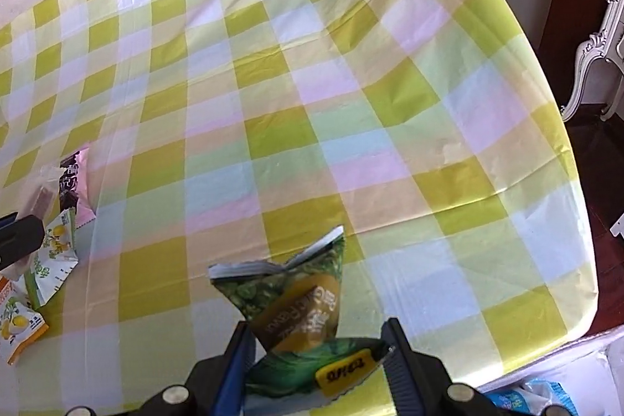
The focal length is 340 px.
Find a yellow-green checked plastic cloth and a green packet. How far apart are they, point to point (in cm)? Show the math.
Yellow-green checked plastic cloth: pixel (260, 87), depth: about 31.3 cm
Green packet: pixel (288, 304), depth: about 9.6 cm
Offset across the image: about 18.3 cm
Depth offset = 31.3 - 9.6 = 21.7 cm
Distance = sqrt(offset across the image^2 + depth offset^2) = sqrt(18.3^2 + 21.7^2) = 28.4 cm
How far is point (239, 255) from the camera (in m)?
0.218
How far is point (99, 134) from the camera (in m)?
0.313
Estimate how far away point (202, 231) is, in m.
0.231
